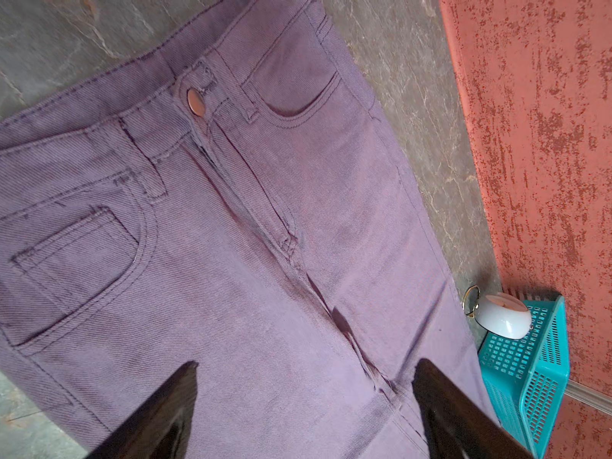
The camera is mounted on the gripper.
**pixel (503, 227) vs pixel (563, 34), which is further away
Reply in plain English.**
Pixel (503, 227) lies farther out.

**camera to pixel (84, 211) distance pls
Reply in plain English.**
Roughly 6.7 inches from the viewpoint.

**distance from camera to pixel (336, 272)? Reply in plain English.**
It's roughly 12.3 inches from the lens.

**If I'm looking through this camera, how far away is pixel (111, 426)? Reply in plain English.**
I'd estimate 7.8 inches.

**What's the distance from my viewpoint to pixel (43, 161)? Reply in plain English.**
Around 6.2 inches.

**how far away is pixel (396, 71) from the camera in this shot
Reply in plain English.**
13.2 inches.

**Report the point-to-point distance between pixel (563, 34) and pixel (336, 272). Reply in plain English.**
That's roughly 16.1 inches.

